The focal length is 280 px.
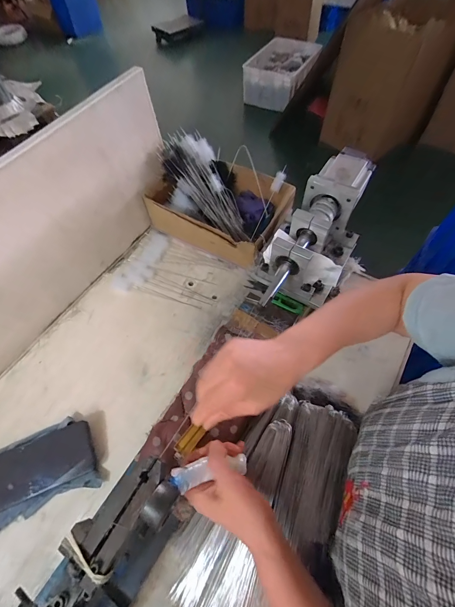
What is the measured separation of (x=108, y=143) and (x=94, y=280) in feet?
0.880

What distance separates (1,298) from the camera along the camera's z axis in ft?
1.527

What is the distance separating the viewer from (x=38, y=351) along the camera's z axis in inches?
21.29

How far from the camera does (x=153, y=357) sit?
52.9 cm

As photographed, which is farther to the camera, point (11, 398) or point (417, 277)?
point (11, 398)

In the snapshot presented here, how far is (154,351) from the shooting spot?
53.4 centimetres

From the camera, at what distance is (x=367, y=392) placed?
19.18 inches

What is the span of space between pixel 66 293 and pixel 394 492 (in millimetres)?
594

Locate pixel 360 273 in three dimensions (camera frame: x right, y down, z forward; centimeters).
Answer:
(26.7, -6.0, 57.1)

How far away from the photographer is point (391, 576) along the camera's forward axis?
0.217 meters

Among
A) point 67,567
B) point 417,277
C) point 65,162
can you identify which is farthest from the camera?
point 65,162

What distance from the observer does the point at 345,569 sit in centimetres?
26.1

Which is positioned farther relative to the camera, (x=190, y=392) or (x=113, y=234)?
(x=113, y=234)

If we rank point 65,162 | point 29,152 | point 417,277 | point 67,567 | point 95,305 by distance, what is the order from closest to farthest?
point 67,567, point 417,277, point 29,152, point 65,162, point 95,305

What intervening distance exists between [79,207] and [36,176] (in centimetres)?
8.6

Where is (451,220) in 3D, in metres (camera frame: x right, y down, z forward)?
(0.626, -0.233, 0.793)

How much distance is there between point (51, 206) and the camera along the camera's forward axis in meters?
0.483

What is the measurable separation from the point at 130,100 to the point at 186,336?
43.9 cm

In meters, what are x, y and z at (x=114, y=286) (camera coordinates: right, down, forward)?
(-0.240, -0.035, 0.603)

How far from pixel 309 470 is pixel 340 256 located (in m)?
0.358

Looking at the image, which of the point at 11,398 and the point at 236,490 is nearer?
the point at 236,490

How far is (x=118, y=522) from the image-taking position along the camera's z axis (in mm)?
279

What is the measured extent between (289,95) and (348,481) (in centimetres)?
266.3
